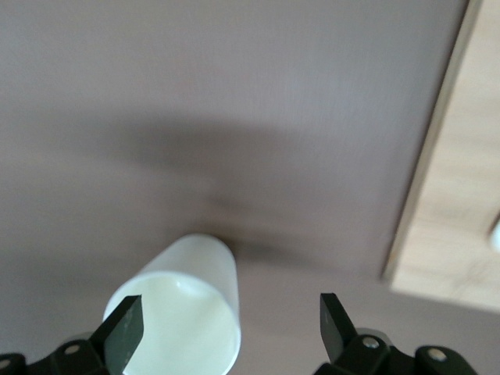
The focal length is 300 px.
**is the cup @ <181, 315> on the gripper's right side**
No.

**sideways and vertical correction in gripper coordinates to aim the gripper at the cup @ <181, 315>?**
Left by 1.6 in, down by 1.5 in.

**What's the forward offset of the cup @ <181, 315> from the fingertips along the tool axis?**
2.0 in.

